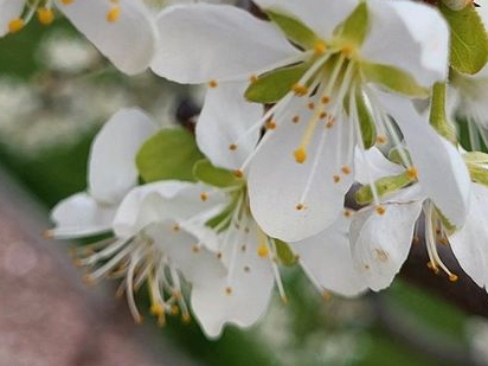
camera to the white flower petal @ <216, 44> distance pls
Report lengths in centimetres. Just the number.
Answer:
14.2
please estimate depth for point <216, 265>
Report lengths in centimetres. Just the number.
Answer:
17.3
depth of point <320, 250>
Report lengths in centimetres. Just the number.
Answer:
15.8
